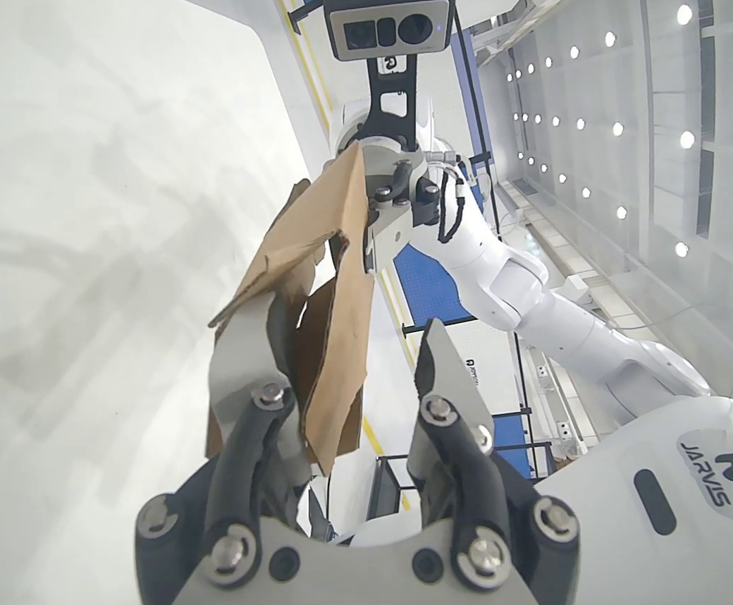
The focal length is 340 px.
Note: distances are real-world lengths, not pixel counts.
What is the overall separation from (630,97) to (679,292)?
269.3 centimetres

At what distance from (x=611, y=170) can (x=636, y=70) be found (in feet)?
4.409

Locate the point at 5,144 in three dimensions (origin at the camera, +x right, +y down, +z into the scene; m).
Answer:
(-0.230, -0.103, 0.198)

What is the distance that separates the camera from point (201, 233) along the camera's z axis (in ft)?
1.181

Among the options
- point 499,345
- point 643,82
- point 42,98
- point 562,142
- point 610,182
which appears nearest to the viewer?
point 42,98

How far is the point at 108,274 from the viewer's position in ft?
0.821

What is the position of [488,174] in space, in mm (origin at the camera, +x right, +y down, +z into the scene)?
(835, -878, 2375)

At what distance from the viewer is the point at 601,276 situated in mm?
5671

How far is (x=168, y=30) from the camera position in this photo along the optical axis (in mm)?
371

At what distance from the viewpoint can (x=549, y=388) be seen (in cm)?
471.9

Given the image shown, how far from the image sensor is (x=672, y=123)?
3995 millimetres

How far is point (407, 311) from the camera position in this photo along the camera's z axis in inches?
130.39

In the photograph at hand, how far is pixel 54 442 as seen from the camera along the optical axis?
18.8cm

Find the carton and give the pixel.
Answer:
(330, 231)

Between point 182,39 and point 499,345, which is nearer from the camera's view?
point 182,39

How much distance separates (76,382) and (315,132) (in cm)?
264.6

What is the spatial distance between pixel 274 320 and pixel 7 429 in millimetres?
190
